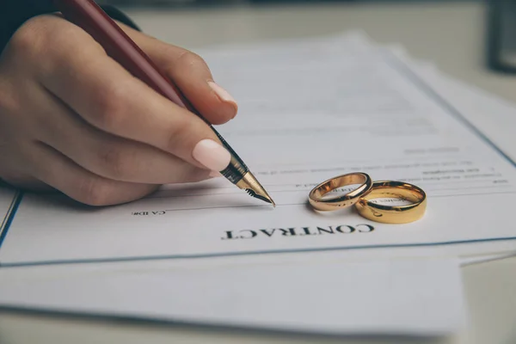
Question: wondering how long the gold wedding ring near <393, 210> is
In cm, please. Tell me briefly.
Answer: I'd say 2.2 cm.

